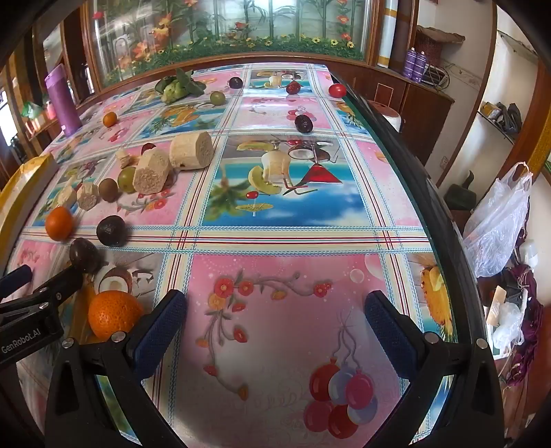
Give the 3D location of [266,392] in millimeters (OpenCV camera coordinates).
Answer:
(-4, 80, 82)

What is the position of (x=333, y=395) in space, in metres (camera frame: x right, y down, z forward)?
(0.030, 0.083, 0.079)

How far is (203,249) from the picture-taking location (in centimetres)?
13.2

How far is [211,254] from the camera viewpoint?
13.0 cm

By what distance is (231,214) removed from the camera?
0.149 meters

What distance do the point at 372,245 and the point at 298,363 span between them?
0.294 ft

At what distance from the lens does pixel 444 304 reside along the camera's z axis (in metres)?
0.103

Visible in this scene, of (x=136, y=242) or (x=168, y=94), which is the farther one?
(x=168, y=94)

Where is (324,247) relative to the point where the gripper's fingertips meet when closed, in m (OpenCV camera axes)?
(0.032, -0.025, 0.004)

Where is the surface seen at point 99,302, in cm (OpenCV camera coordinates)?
(-8.8, 3.6, 7.5)

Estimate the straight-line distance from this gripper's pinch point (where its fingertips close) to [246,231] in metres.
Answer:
0.042

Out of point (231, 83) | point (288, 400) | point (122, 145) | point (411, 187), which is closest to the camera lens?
point (288, 400)

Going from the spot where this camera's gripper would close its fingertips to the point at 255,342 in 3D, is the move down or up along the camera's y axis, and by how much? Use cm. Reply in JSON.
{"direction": "down", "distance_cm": 2.2}

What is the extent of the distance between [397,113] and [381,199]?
1094 millimetres

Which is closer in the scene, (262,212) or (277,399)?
(277,399)

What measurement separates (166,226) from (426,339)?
16.8 cm

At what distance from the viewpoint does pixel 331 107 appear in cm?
28.2

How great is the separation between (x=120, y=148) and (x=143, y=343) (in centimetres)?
27.6

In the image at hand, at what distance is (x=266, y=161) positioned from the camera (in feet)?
0.614

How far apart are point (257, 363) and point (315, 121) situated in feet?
0.865

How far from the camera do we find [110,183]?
0.150 m

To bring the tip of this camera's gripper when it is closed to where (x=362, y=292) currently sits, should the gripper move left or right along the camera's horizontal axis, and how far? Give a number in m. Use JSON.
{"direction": "right", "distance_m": 0.051}

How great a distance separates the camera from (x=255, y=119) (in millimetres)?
246

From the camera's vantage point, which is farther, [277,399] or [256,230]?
[256,230]

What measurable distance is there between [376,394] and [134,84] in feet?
5.143

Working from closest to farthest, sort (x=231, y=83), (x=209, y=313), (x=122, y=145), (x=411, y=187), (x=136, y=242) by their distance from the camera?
(x=209, y=313) < (x=136, y=242) < (x=411, y=187) < (x=122, y=145) < (x=231, y=83)

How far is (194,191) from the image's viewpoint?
0.538 feet
